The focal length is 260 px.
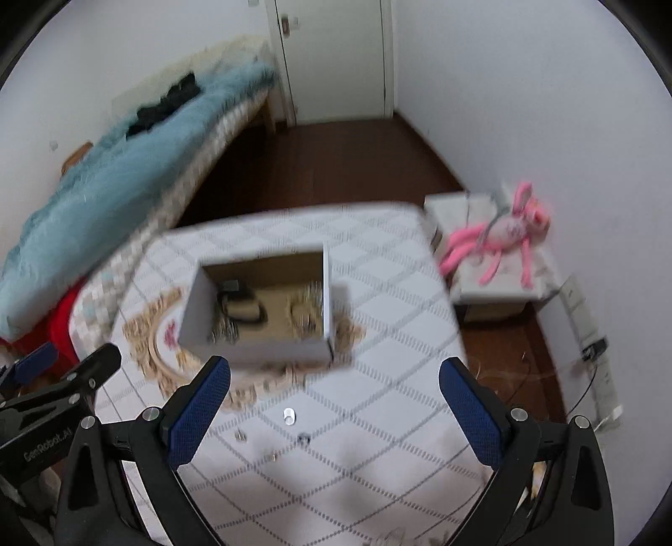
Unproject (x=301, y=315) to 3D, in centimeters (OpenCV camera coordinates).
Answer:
(-4.2, 3.9, 33.2)

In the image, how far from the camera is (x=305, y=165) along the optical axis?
56.81 inches

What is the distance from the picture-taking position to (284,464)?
227 mm

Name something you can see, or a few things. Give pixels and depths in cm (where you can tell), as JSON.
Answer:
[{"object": "open white box", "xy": [261, 351], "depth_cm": 26.1}, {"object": "white checked cloth", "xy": [378, 462], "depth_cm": 22.2}, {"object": "wooden floor", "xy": [532, 389], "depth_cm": 58.8}, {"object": "blue blanket", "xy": [105, 189]}, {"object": "pink plush toy", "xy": [504, 235], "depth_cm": 63.6}]

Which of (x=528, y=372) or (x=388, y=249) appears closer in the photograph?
(x=388, y=249)

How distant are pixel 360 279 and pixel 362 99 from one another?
2092mm

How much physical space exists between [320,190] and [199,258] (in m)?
0.96

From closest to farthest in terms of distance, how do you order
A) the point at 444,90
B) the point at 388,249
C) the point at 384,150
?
the point at 388,249 < the point at 444,90 < the point at 384,150

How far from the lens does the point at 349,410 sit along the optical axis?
26.0 cm

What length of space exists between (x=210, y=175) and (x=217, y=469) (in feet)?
5.78

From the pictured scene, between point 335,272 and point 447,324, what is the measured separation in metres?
0.17

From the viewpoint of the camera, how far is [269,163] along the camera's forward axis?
1.50 meters

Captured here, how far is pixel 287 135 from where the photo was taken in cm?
179.4

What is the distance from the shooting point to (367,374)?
0.28 metres

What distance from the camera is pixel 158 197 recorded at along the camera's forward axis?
21.80 inches

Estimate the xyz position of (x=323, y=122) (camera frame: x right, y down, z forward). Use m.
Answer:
(-0.096, -1.393, 1.909)

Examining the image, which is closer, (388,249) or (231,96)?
(388,249)

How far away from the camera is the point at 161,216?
54.3 centimetres
